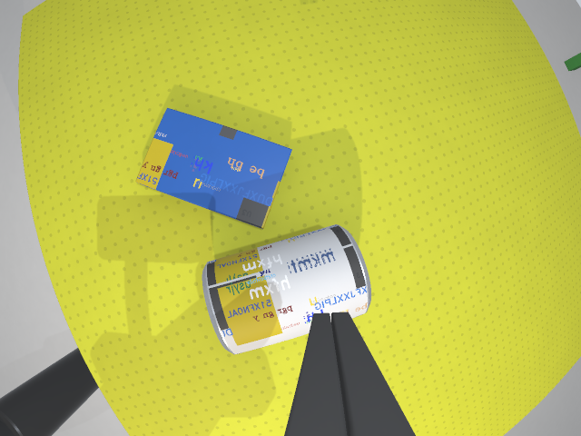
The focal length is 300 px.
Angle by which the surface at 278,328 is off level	28 deg
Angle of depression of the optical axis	83 deg
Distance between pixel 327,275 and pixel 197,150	145 millimeters
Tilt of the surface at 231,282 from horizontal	36 deg
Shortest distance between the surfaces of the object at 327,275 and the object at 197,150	15 millimeters
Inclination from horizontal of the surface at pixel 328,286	2 deg
